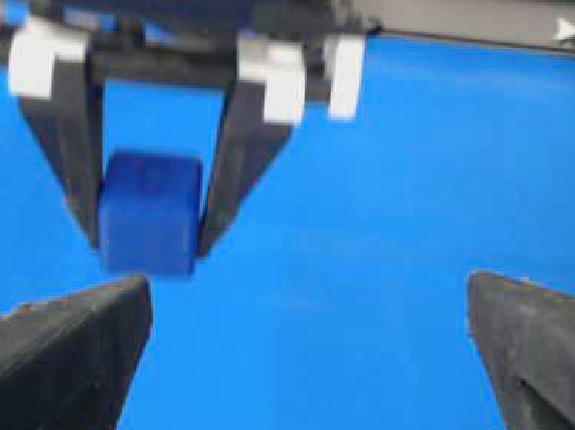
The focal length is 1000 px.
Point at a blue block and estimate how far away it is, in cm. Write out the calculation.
Position in the image: (151, 193)
Endpoints: (99, 210), (197, 216)
Apparent size = √((197 − 99)² + (216 − 210)²) = 98 px
Physical size ≈ 3.2 cm
Depth = focal length × physical size / apparent size = 1000 × 3.2 / 98 = 32.7 cm
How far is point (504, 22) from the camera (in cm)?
82.8
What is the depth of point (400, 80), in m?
0.732
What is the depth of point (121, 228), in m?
0.334
